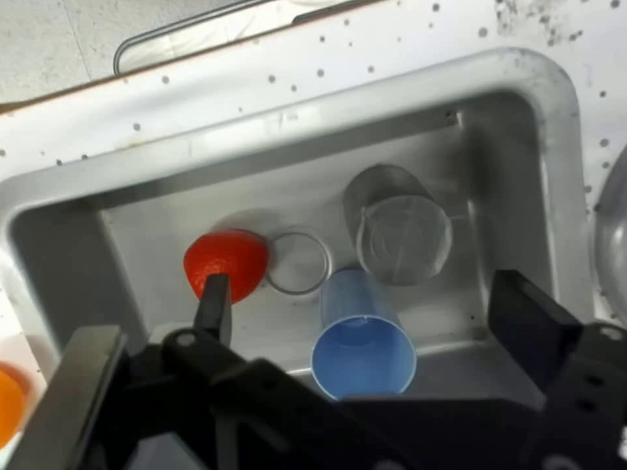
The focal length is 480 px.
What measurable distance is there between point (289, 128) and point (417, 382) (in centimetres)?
16.9

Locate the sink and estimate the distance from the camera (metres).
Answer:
(563, 183), 0.188 metres

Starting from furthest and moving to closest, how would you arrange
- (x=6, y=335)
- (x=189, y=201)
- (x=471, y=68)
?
(x=189, y=201) → (x=6, y=335) → (x=471, y=68)

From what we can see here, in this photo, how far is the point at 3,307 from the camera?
21.9 centimetres

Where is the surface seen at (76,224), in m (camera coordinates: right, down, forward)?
(-0.128, -0.005, 0.251)

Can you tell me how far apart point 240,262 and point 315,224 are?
0.049m

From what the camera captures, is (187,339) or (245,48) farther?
(245,48)

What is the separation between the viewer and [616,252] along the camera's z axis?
7.45 inches

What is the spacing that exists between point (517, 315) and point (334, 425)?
83 millimetres

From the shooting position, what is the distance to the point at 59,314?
0.228 metres

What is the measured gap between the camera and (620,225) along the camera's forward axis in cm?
18.6

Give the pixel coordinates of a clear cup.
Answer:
(405, 238)

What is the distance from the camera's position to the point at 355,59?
17.9 cm

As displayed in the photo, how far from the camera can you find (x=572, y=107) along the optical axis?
0.179m

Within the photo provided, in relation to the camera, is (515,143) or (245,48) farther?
(515,143)

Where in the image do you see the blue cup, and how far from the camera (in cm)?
[364,346], 23.6 cm

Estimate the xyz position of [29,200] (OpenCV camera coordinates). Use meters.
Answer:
(-0.122, -0.015, 0.198)

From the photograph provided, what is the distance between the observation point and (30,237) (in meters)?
0.216

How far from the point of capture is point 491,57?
17.5cm

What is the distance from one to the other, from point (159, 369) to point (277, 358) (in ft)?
0.657
